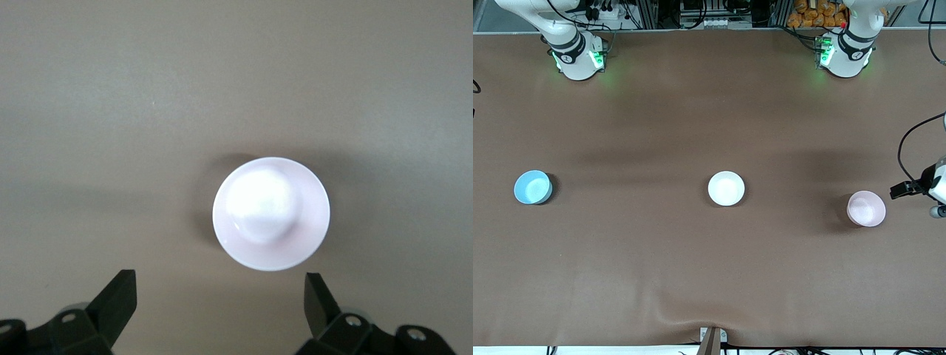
What distance is there between the pink bowl at (270, 213) and the surface at (392, 206)? (Unit: inches) A rough figure will do. Digits only. 6
depth of the pink bowl at (270, 213)
(Unit: inches) A rough figure will do. Digits only. 13
Compute the depth of the surface at (350, 198) in camera coordinates. (Unit: inches) A rough figure will do. Digits only. 13
Need the closer of the surface at (420, 132) and the surface at (62, 344) to the camera. surface at (62, 344)
From the camera, how far is the surface at (392, 206)? (Unit: inches) A rough figure will do. Digits only. 13
What's the depth to the surface at (93, 236)? (Unit: inches) A rough figure will do. Digits only. 13
What's the depth to the surface at (33, 79)? (Unit: inches) A rough figure will do. Digits only. 12
